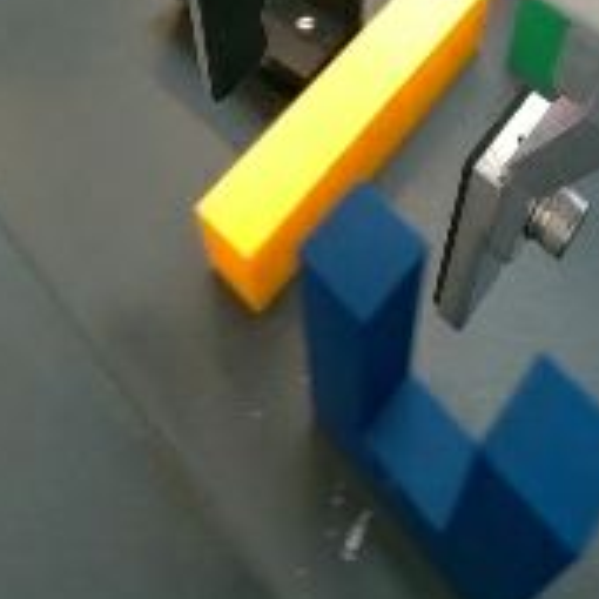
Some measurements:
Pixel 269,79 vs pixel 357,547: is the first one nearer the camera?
no
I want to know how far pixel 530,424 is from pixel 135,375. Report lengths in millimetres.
193 millimeters or so.
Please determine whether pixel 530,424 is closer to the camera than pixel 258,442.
yes
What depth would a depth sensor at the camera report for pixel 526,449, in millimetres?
141 millimeters.
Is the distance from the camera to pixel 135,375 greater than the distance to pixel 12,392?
yes
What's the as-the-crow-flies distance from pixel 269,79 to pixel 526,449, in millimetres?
approx 262 millimeters
